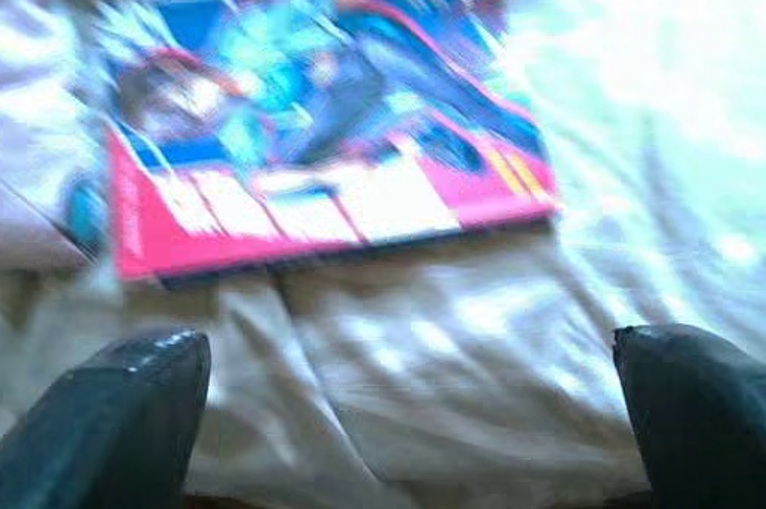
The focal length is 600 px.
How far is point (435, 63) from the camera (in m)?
0.309
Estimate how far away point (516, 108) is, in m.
0.305
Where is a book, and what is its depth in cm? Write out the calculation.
Position in the image: (309, 116)
Endpoints: (108, 144), (522, 90)
Span in the image = √((522 - 108)² + (144 - 90)²) = 418 px
Physical span ≈ 21.0 cm
Distance from the camera = focal length · physical span / span in the image = 600 · 21.0 / 418 = 30.1 cm
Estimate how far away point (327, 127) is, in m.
0.296
